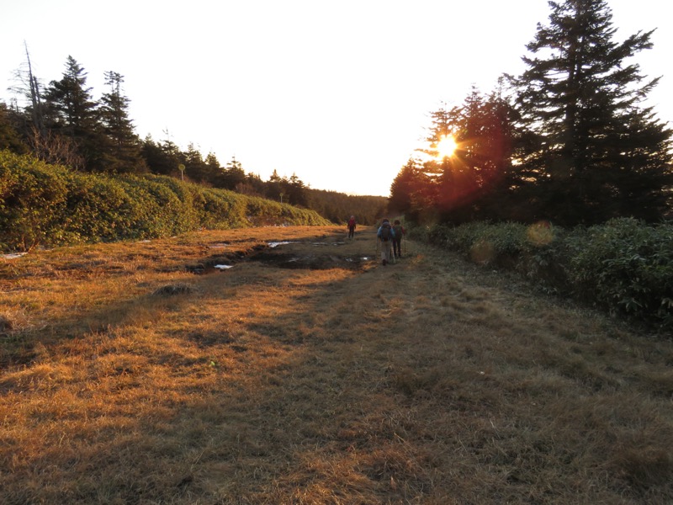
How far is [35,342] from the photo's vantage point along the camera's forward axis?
13.6 ft

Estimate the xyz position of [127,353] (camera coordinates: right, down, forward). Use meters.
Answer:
(-2.80, 1.35, 4.05)

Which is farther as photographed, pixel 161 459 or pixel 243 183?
pixel 243 183

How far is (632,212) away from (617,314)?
10598mm

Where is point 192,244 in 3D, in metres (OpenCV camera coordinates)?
(-7.12, -0.39, 14.91)

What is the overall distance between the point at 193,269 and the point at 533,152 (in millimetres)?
16922

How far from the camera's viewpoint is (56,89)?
25.4 metres

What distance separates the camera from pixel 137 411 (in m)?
2.87

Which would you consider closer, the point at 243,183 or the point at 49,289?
the point at 49,289

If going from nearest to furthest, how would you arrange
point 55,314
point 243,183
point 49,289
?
point 55,314
point 49,289
point 243,183

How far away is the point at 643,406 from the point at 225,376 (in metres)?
4.44

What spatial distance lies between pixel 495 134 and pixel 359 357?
17647 mm

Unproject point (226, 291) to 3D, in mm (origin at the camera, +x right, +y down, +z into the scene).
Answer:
(-2578, 919, 7094)

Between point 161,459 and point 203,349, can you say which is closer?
point 161,459

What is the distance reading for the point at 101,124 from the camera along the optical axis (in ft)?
87.6

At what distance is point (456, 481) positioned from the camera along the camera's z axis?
7.27 feet

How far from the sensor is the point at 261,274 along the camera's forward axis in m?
9.21

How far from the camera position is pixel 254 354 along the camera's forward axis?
4219mm

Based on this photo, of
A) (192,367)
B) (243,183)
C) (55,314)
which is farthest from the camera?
(243,183)

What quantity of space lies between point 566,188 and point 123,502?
16956 millimetres

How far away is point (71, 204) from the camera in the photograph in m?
11.2

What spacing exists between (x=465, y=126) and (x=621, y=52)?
7.09 m

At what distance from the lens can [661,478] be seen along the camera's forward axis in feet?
7.23
